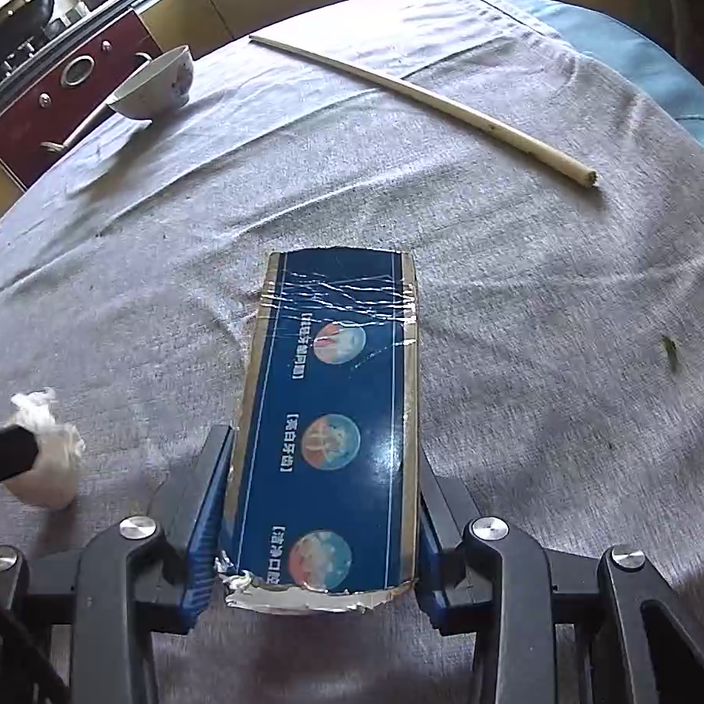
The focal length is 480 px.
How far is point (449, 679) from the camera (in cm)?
9.2
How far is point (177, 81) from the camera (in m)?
0.467
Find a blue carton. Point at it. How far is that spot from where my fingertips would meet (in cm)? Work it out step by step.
Where the fingertips would meet: pixel (310, 444), depth ≈ 12.9 cm
Blue carton: pixel (319, 526), depth ≈ 8.2 cm
Ahead = object depth − fingertip depth = 8.2 − 12.9 = -4.7 cm
Right of the fingertips ≈ 0.1 cm
Down from the fingertips ≈ 0.3 cm
Straight-line distance = √(ahead² + right² + down²) = √((-4.7)² + 0.1² + 0.3²) = 4.7 cm
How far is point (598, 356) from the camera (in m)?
0.134
